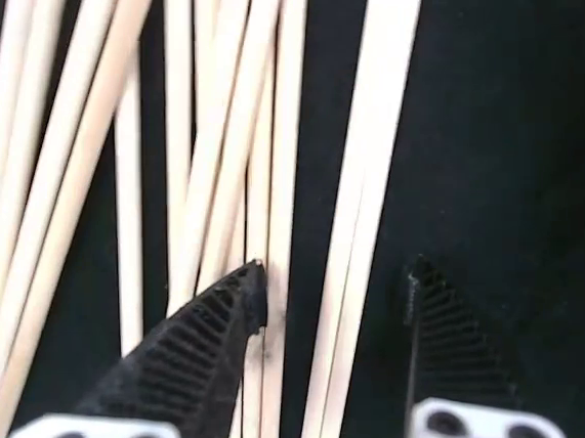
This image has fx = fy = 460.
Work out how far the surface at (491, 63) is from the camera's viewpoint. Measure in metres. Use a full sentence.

Along the camera's viewing axis, the surface at (491, 63) is 0.111 metres out.

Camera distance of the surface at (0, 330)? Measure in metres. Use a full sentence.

The depth of the surface at (0, 330) is 0.138 metres.

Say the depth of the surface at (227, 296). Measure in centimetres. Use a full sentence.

The surface at (227, 296) is at a depth of 11.4 centimetres.

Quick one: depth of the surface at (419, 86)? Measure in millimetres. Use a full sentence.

Relative to the camera, the surface at (419, 86) sits at a depth of 114 millimetres.

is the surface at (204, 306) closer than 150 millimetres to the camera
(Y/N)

Y

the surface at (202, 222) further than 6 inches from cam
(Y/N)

N

